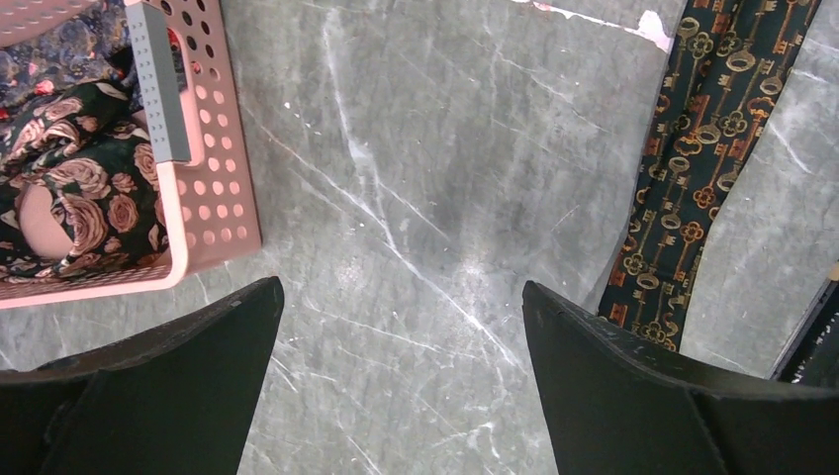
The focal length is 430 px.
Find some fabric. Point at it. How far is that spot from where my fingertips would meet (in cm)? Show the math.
Where the fingertips would meet: pixel (400, 290), depth ≈ 14.9 cm
Fabric: pixel (738, 35), depth ≈ 20.7 cm
Ahead = object depth - fingertip depth = 20.7 - 14.9 = 5.8 cm
Right of the fingertips ≈ 16.3 cm
Down from the fingertips ≈ -11.8 cm
Total distance = sqrt(ahead^2 + right^2 + down^2) = sqrt(5.8^2 + 16.3^2 + (-11.8)^2) = 20.9 cm
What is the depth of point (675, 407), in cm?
6.1
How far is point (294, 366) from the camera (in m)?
0.309
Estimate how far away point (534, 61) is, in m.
0.239
